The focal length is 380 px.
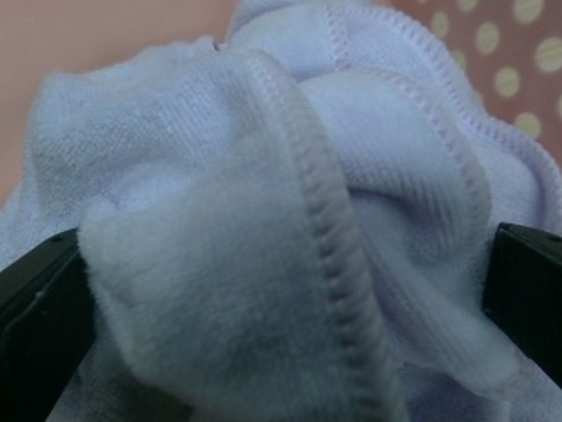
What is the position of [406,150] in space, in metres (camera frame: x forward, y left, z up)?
(0.078, -0.025, 0.012)

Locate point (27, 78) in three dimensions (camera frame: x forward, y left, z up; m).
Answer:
(0.137, 0.096, 0.050)

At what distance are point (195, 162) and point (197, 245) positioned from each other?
18 mm

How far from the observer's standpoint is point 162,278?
0.223 feet

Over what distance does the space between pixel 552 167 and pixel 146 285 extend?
0.097 meters

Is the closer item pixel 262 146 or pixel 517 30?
pixel 262 146

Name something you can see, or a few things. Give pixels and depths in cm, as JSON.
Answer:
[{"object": "thick stitched hem", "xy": [327, 238], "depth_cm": 6.7}, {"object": "pale lilac towel", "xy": [257, 229], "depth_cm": 6.7}]

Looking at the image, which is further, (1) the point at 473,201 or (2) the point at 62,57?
(2) the point at 62,57

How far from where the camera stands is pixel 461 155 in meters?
0.082

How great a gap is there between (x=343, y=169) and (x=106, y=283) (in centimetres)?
5.2

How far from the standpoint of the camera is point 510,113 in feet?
0.411

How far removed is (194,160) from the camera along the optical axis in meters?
0.076

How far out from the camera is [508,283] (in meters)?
0.085

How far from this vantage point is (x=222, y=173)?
0.239 feet

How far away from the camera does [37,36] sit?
0.139 metres

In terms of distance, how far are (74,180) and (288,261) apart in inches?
1.99

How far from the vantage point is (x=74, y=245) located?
76mm

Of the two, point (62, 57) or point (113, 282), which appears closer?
point (113, 282)
